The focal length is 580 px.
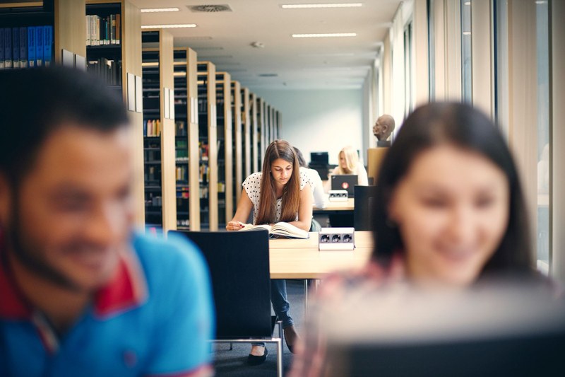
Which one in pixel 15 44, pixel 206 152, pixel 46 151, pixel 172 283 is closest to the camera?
pixel 46 151

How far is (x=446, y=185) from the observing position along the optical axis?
0.68 metres

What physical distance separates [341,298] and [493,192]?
8.8 inches

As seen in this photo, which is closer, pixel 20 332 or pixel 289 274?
pixel 20 332

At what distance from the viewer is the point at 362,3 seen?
307 inches

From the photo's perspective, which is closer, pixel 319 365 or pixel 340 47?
pixel 319 365

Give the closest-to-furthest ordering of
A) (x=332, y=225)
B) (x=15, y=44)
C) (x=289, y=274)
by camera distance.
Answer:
(x=289, y=274), (x=15, y=44), (x=332, y=225)

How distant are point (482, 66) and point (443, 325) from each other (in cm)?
356

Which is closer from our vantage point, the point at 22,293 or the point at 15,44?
the point at 22,293

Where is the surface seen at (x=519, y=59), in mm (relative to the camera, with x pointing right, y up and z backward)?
(1189, 649, -2912)

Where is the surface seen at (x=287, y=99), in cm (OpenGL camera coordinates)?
(18, 300, -1955)

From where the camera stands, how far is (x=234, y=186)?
35.0ft

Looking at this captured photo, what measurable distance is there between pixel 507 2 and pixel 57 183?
2.96 m

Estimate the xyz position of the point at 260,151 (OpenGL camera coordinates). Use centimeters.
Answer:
(-54, 91, -1403)

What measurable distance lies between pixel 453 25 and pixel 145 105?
3.75 m

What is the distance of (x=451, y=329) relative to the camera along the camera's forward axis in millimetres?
497

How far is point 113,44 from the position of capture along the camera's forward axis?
204 inches

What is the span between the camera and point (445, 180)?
2.23 ft

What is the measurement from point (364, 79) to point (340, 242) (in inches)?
582

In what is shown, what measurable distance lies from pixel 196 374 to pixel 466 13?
470 centimetres

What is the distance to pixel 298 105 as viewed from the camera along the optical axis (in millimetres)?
19484

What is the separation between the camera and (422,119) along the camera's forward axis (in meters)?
0.75

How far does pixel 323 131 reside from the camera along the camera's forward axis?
63.2 feet
